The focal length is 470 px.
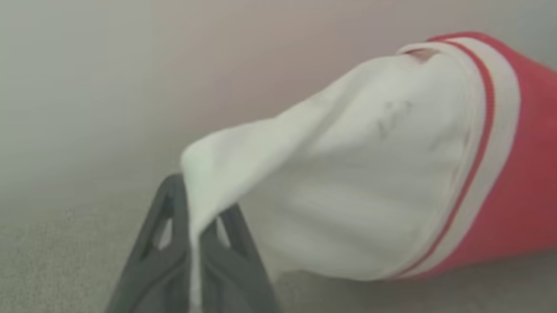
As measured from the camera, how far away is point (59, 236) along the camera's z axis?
0.256m

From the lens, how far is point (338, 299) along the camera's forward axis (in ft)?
0.712

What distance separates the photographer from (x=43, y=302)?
0.715 ft

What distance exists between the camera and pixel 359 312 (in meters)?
0.211

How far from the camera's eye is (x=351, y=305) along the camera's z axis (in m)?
0.214

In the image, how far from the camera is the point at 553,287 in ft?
0.725

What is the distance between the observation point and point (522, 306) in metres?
0.213
